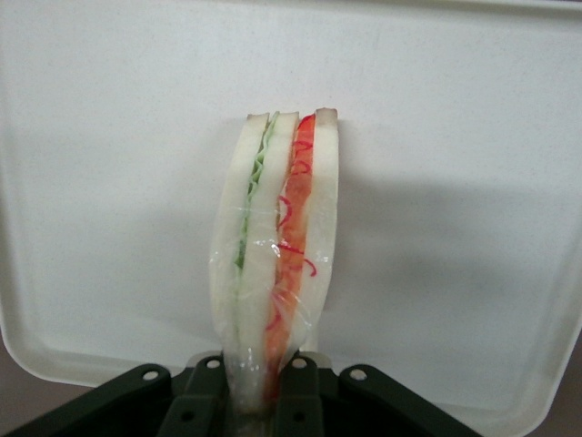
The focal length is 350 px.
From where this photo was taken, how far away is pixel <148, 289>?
about 0.24 m

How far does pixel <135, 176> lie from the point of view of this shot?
about 0.22 m

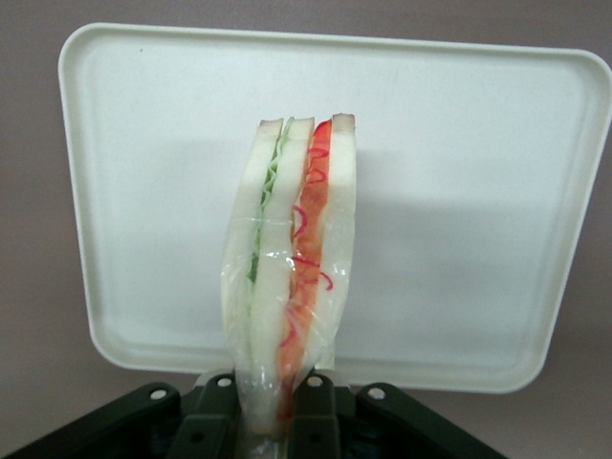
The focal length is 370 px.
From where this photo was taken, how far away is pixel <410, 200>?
about 0.28 m

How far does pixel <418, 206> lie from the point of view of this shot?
about 0.28 m

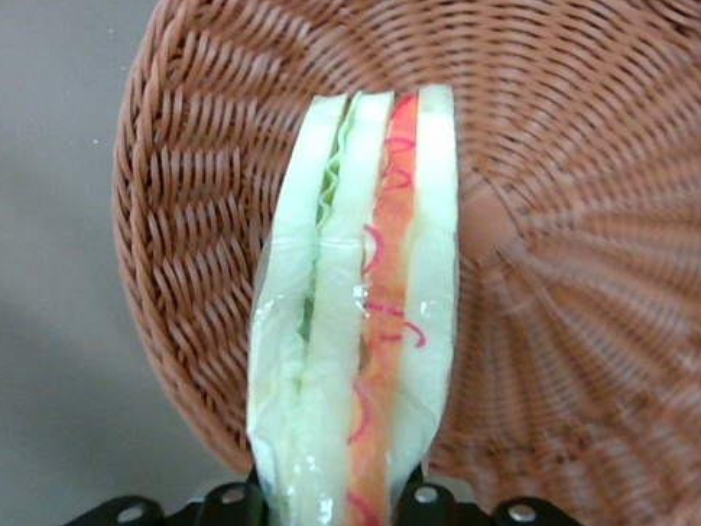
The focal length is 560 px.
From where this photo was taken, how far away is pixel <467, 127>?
about 0.24 m

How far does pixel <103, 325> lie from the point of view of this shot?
about 0.30 m

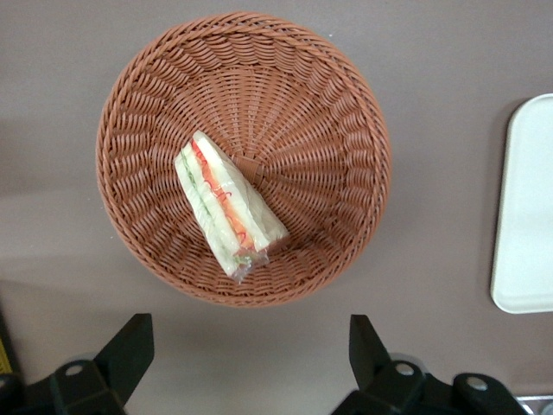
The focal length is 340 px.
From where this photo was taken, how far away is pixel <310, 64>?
about 0.31 m

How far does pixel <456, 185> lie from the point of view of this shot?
about 0.39 m

